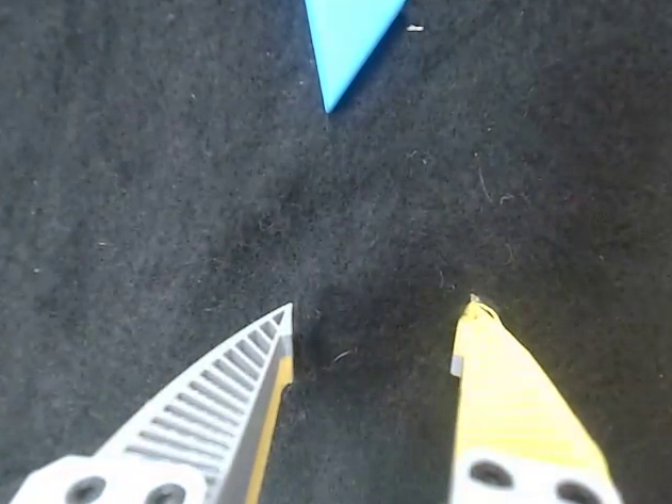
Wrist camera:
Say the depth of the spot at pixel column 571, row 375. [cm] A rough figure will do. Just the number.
14
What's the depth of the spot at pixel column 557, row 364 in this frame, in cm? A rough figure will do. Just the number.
14
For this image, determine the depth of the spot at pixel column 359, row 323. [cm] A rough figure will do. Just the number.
14
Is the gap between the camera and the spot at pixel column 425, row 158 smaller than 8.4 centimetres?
no
